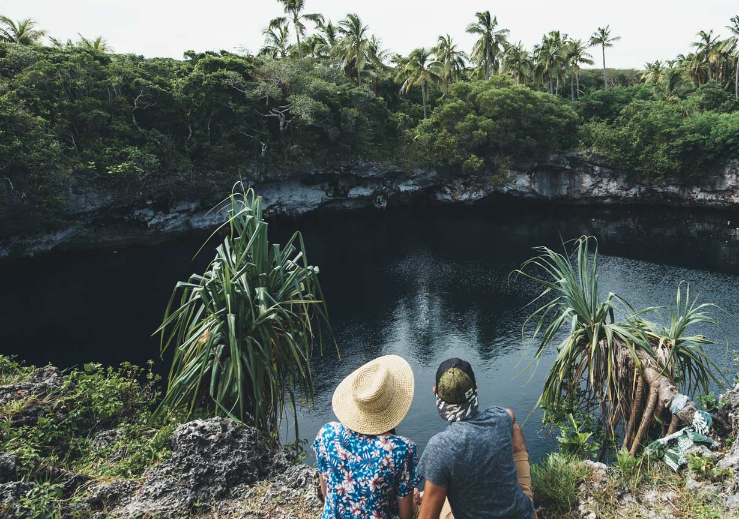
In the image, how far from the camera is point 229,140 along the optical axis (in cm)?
2559

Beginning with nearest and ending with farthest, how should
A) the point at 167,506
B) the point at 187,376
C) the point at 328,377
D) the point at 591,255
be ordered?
the point at 167,506
the point at 187,376
the point at 328,377
the point at 591,255

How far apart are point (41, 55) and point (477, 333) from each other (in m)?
20.3

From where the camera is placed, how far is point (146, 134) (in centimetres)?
2318

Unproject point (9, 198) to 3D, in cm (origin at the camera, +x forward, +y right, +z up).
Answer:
(1939, -1281, 222)

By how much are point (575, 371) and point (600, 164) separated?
26.4 metres

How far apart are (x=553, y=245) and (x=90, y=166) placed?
19.7m

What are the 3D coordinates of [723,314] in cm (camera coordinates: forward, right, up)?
(1349, 1015, -156)

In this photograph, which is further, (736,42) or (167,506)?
(736,42)

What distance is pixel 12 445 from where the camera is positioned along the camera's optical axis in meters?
4.26

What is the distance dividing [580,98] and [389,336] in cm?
2952

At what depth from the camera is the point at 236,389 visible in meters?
4.74

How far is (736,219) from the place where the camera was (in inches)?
989

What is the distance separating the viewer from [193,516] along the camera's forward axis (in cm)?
356

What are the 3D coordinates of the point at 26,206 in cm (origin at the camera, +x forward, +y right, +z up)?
(2019, -1277, 200)

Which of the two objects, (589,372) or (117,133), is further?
(117,133)

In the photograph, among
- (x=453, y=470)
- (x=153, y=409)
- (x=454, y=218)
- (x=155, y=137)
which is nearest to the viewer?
(x=453, y=470)

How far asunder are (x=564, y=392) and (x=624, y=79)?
47348 millimetres

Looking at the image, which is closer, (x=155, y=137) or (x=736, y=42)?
(x=155, y=137)

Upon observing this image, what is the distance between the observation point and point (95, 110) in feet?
70.1

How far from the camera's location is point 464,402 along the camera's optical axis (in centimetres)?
252

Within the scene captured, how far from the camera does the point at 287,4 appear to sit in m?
28.4

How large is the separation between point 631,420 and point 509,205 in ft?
90.6
